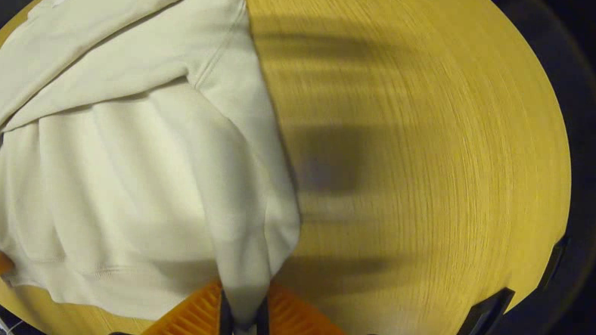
The range from the camera to point (x=378, y=41) is 143 mm.
Relative to the camera, point (x=394, y=229) sits at a depth of 137 mm.
In this image, the depth of point (x=414, y=215) is roughly 138 mm.
The distance from the camera to point (x=326, y=24) is 141 mm.
